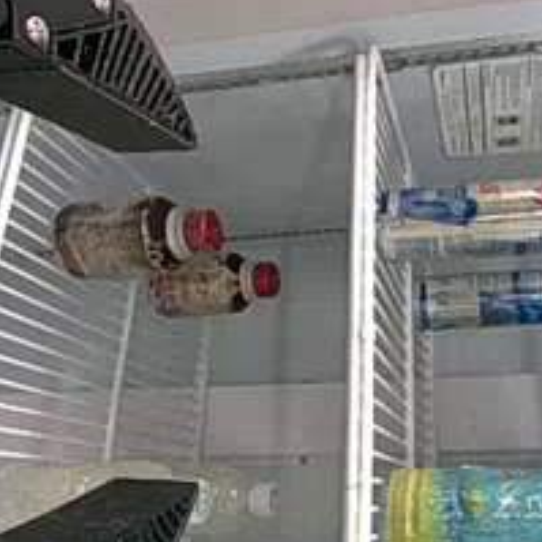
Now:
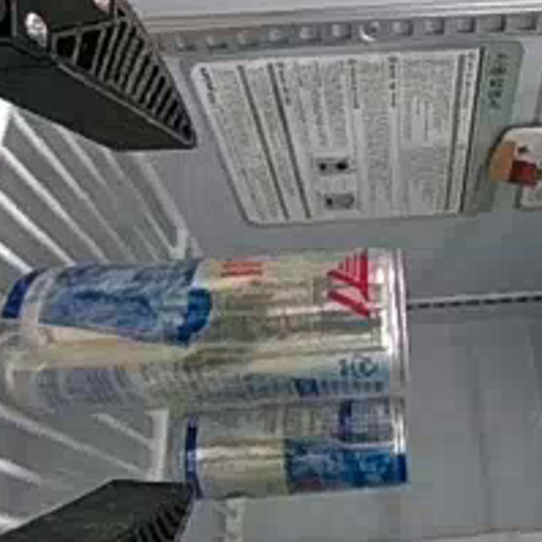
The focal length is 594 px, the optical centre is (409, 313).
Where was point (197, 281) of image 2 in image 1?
[469, 195]
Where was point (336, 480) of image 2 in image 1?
[510, 318]
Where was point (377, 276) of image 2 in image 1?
out of view
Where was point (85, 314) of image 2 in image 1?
[418, 212]
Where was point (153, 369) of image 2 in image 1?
[449, 238]
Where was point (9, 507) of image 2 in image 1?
[281, 347]
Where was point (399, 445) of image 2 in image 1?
out of view
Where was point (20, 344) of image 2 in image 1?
[389, 227]
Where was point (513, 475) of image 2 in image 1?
out of view
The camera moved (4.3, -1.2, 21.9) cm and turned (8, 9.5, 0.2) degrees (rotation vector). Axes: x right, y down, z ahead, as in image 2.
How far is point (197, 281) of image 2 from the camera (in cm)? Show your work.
Match in image 1: (469, 195)
Lens distortion: small
Corrected for the turn = (469, 195) rotated by (-8, -9.5, -0.2) degrees = (370, 280)
Parallax in x = 370 - 197 = 173 px
Pixels from centre = 370 - 409 = -39 px
Depth = (focal length * move right - pixels from centre * move ahead) / parallax = (594 * 4.3 - (-39) * 21.9) / 173 = (2554.2 - (-854.1)) / 173 = 3408.3 / 173 = 19.7 cm
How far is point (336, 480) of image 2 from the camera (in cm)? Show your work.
Match in image 1: (510, 318)
Lens distortion: small
Corrected for the turn = (510, 318) rotated by (-8, -9.5, -0.2) degrees = (411, 401)
Parallax in y = 401 - 480 = -79 px
Pixels from centre = 401 - 313 = 88 px
Depth = (focal length * move down - pixels from centre * move ahead) / parallax = (594 * (-1.2) - 88 * 21.9) / (-79) = (-712.8 - 1927.2) / (-79) = -2640 / (-79) = 33.4 cm
